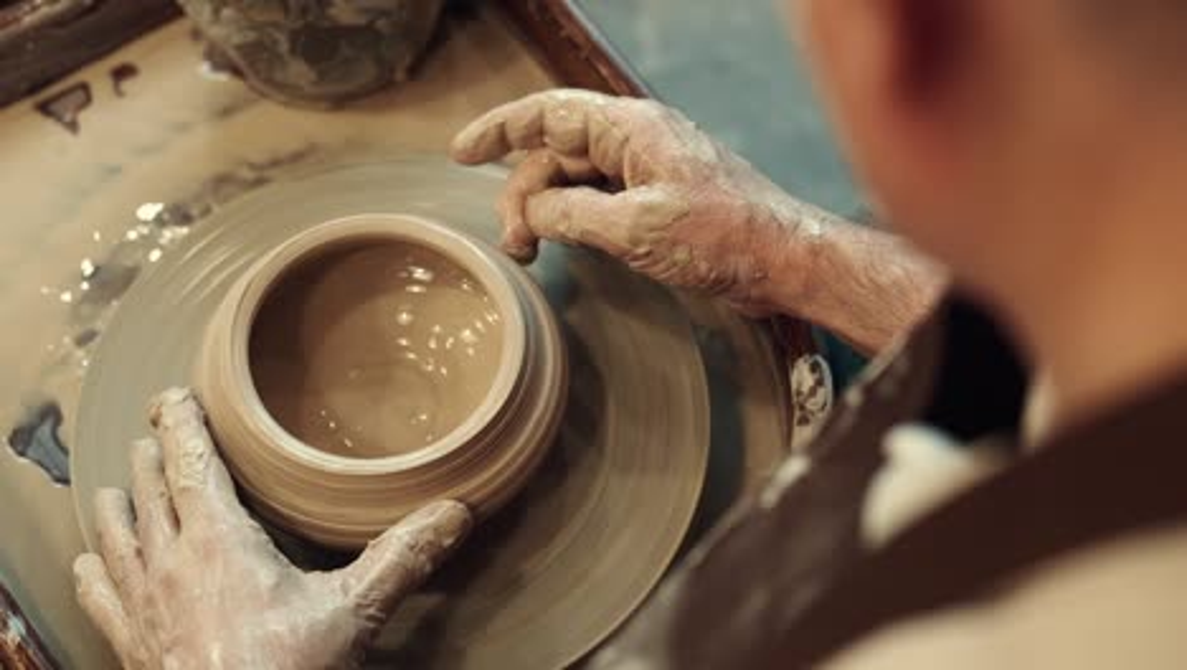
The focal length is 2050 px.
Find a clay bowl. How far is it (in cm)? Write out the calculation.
Position in the image: (379, 376)
Endpoints: (206, 407), (561, 346)
Span in pixels = sqrt((561 - 206)**2 + (407 - 346)**2) = 360 px
True span ~ 17.5 cm
Distance = focal length * true span / span in pixels = 2050 * 17.5 / 360 = 99.7 cm
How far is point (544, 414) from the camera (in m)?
0.96
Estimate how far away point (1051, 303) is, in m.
0.57
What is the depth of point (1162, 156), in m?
0.56
